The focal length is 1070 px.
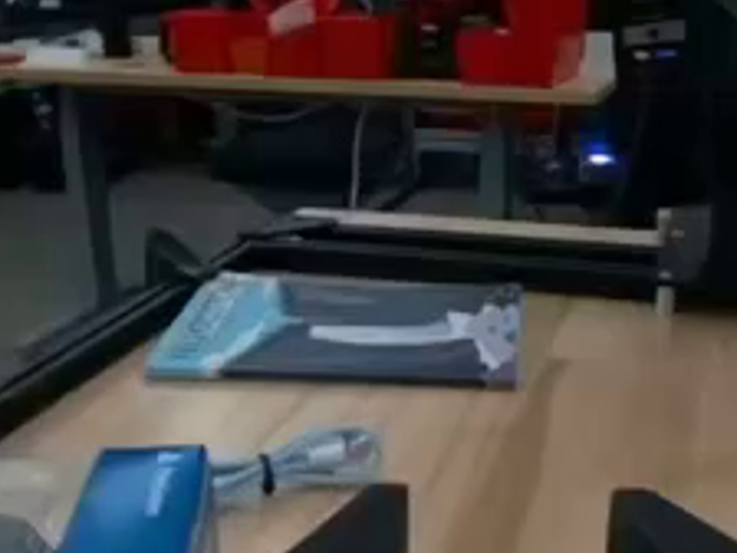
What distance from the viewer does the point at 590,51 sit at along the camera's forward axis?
2.444 m

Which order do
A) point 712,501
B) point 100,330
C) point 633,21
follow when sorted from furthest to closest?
point 100,330
point 633,21
point 712,501

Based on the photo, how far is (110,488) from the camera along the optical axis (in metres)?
0.372

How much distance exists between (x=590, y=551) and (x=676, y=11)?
10.86 inches

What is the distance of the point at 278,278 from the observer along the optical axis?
0.805 m

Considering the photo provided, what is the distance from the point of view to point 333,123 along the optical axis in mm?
3481

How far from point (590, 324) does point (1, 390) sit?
370mm

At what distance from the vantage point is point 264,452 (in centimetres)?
50.2

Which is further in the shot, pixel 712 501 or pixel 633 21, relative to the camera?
pixel 633 21

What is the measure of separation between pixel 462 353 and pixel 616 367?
9.4 centimetres

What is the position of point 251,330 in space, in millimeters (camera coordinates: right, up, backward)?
(-75, -36, -696)

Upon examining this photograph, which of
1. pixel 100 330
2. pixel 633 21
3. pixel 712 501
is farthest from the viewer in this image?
pixel 100 330

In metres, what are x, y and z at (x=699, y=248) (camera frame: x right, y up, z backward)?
(0.233, 0.019, -0.741)

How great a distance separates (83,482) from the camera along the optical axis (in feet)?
1.242

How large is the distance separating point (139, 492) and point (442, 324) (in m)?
0.358

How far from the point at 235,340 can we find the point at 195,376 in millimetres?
49

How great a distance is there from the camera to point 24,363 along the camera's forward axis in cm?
62.4

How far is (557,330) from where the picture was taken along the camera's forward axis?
2.285 ft

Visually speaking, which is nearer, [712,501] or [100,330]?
[712,501]

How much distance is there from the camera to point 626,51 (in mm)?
549

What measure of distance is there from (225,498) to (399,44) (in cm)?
208.8

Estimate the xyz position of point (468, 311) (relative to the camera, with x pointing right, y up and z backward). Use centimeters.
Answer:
(6.9, -2.4, -71.9)
